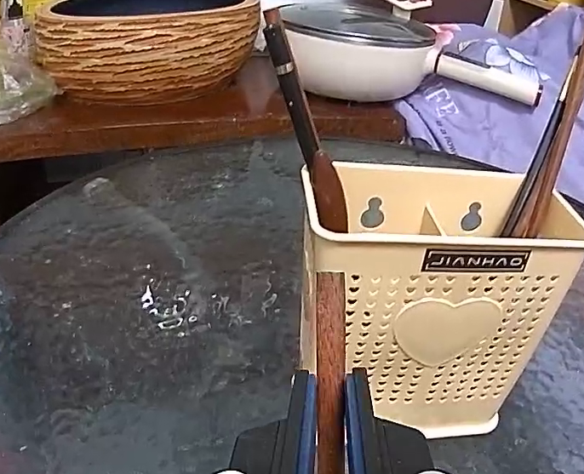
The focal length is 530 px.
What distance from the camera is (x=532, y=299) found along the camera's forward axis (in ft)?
0.802

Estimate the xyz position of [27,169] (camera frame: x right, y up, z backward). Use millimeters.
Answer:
(-441, 113, -786)

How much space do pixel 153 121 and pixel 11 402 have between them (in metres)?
0.491

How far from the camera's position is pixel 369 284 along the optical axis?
0.757 feet

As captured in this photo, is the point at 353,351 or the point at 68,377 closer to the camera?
the point at 353,351

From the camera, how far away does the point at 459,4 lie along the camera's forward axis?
945mm

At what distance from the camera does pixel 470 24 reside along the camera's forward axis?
3.139ft

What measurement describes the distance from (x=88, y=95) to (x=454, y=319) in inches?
26.62

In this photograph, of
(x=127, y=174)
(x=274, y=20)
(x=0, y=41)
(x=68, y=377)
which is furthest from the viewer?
(x=0, y=41)

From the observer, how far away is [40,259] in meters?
0.439

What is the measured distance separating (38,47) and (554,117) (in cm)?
75.3

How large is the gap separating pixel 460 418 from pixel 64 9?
35.85 inches

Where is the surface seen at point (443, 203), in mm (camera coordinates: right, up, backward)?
(86, 19, -288)

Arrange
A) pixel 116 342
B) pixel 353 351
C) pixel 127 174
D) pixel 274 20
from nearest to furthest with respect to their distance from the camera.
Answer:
pixel 274 20, pixel 353 351, pixel 116 342, pixel 127 174

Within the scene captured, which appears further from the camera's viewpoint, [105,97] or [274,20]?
[105,97]

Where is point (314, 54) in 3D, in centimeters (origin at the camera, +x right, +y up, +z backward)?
(3.1, 27.8, -76.4)

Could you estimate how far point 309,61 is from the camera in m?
0.776

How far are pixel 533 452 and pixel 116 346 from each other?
0.990 feet

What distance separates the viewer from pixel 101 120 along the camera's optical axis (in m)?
0.709

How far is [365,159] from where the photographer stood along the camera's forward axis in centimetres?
66.1

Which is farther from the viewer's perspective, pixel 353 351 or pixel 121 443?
pixel 121 443

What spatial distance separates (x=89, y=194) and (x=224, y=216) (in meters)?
0.157

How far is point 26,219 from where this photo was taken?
48.9 cm
